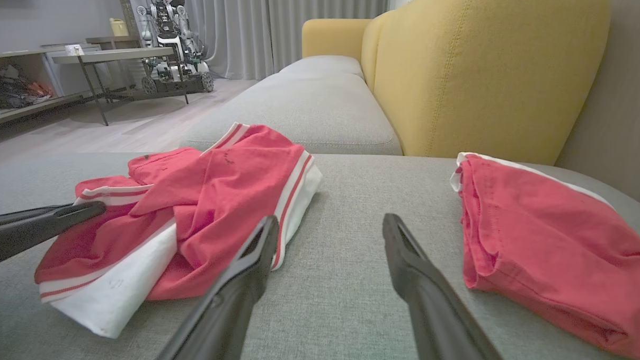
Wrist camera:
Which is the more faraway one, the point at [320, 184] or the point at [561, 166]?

the point at [561, 166]

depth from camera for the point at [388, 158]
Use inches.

16.5 in

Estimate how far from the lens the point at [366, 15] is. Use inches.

127.8 in

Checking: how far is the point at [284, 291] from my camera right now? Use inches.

7.4 in

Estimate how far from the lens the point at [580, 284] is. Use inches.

6.3 in

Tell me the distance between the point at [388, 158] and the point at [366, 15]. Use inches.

136.0 in

